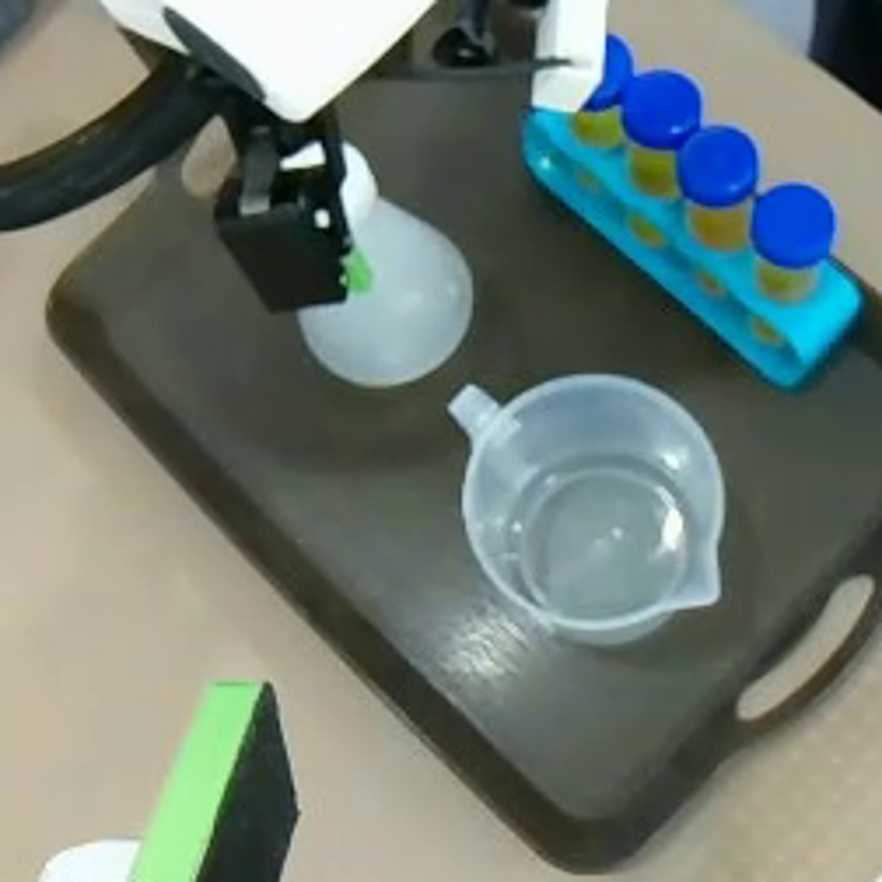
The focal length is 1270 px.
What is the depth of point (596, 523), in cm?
57.2
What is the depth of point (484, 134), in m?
0.64
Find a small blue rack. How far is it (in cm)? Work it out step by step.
Location: (586, 176)
Endpoints: (522, 135), (837, 345)
Apparent size = sqrt((837 - 522)**2 + (345 - 135)**2) = 379 px
Real size ~ 17.8 cm
Depth = focal length * real size / apparent size = 1270 * 17.8 / 379 = 59.6 cm
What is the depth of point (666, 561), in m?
0.56
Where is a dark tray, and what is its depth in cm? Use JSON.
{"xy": [330, 481], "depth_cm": 58.4}
